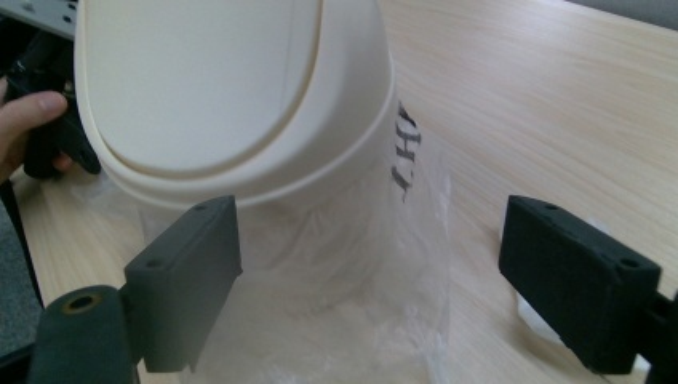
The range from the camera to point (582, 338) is 70 millimeters.
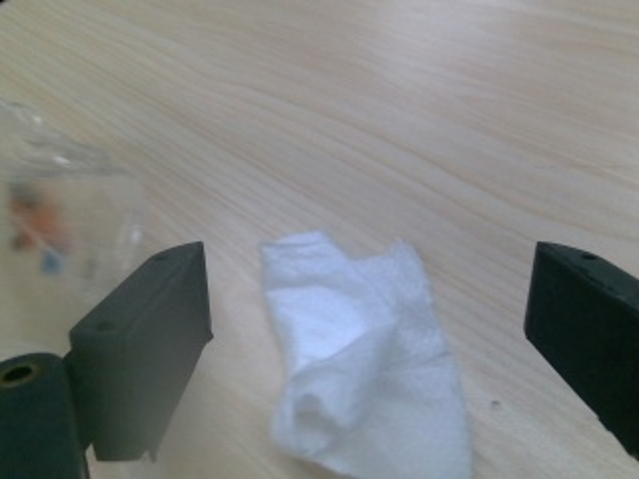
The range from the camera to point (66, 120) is 289 millimeters.
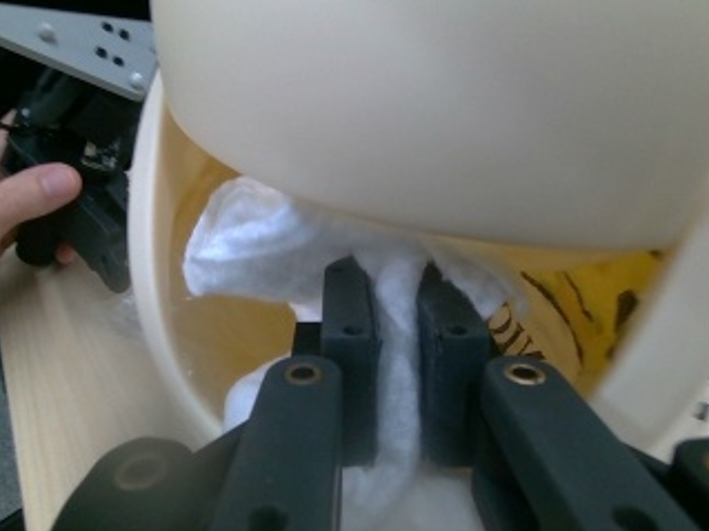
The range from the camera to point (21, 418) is 247 millimeters.
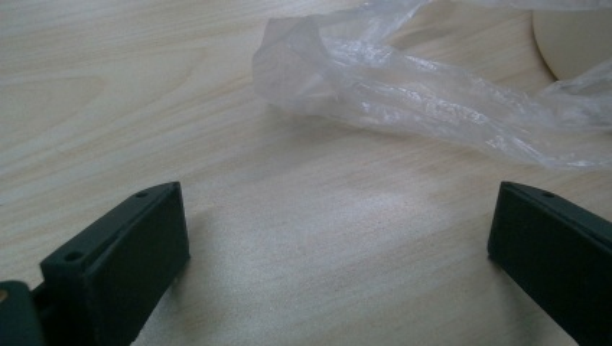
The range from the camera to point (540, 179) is 115 millimeters.
